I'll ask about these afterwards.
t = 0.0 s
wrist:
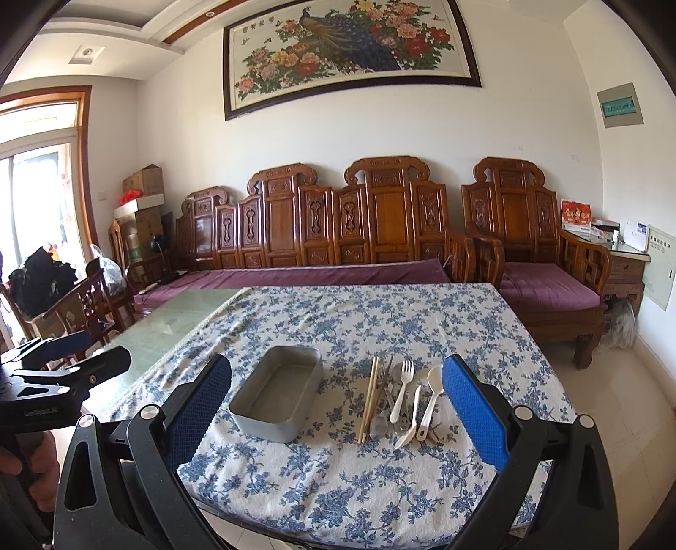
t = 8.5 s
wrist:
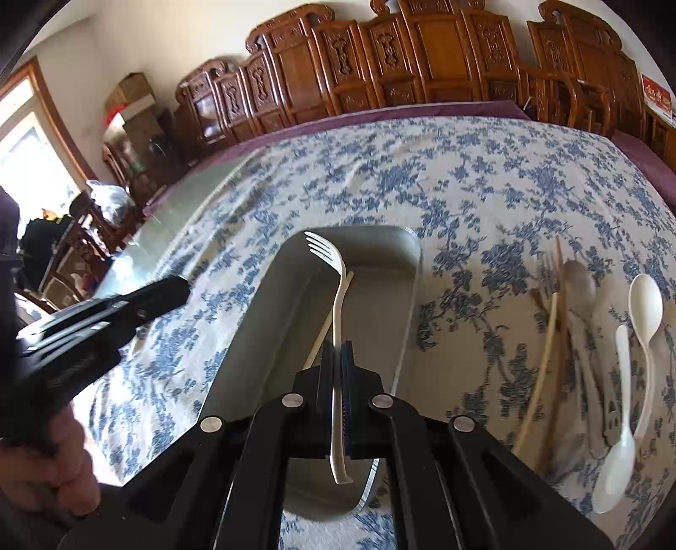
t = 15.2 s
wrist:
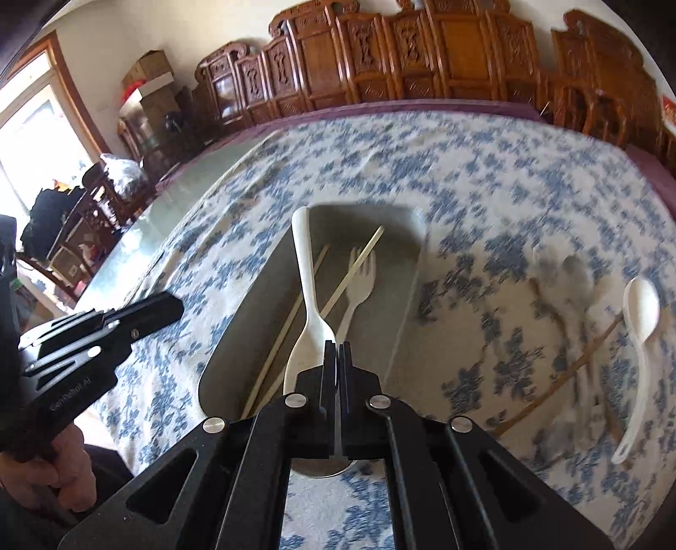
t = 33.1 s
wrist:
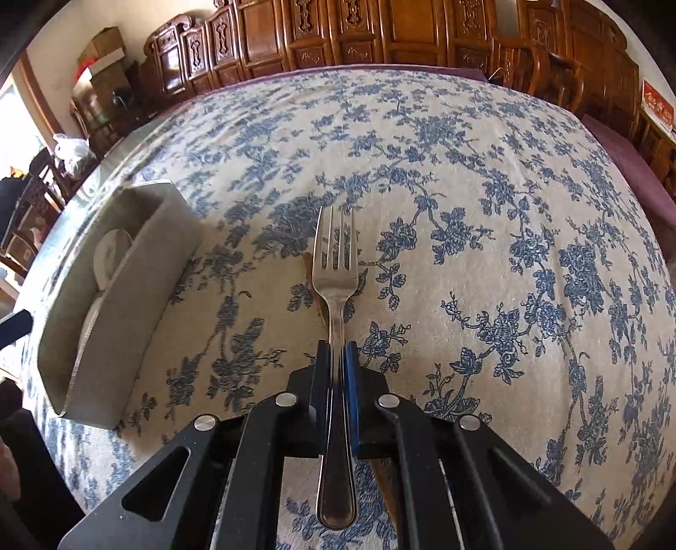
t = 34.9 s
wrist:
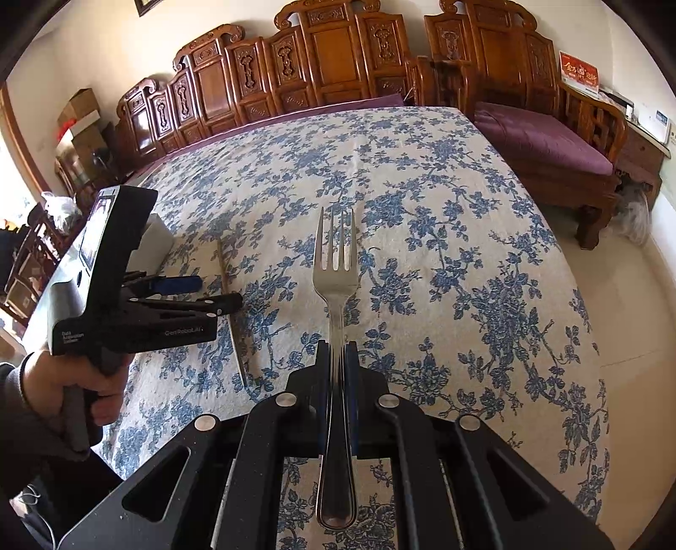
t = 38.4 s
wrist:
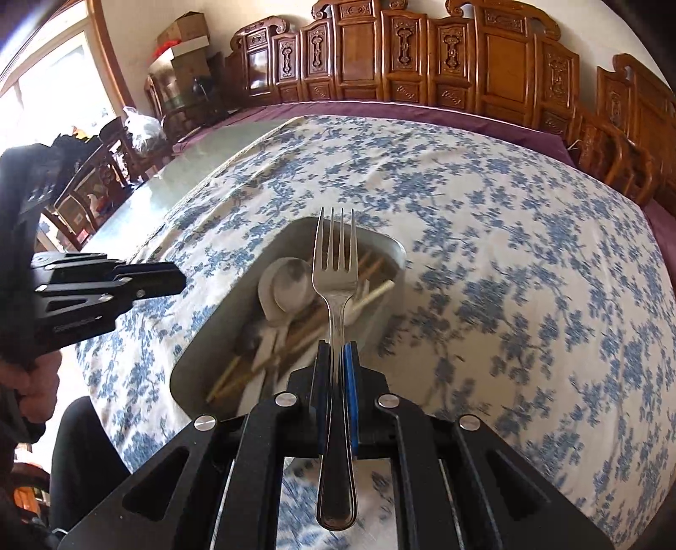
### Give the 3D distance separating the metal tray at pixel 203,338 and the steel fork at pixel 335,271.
about 0.13 metres

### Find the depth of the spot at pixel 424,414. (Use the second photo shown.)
about 0.16 metres

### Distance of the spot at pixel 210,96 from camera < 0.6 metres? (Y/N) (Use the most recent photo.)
N

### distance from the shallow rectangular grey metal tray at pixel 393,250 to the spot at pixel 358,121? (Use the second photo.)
about 0.95 metres

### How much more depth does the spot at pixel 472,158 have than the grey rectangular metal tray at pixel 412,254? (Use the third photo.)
about 0.09 metres

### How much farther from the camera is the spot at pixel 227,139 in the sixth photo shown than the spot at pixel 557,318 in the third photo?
0.50 metres

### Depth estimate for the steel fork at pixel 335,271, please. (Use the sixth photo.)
about 0.16 metres

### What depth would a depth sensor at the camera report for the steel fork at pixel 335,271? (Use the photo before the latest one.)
about 0.16 metres

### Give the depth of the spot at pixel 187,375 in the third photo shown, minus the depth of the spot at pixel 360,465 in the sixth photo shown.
0.07 metres

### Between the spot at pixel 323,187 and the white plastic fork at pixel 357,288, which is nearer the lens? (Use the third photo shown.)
the white plastic fork at pixel 357,288

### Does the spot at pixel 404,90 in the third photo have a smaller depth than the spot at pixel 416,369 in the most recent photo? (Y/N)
N

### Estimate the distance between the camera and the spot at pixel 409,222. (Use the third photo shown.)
about 0.22 metres

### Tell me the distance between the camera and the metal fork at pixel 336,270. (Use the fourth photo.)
about 0.16 metres

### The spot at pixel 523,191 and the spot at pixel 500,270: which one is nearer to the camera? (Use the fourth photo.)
the spot at pixel 500,270

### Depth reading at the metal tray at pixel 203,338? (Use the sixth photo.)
about 0.20 metres

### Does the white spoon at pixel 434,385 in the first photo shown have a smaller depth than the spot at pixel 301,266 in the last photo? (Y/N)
N

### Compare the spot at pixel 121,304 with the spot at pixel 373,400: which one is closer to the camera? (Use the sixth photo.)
the spot at pixel 373,400

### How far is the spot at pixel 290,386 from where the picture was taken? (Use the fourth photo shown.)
about 0.09 metres

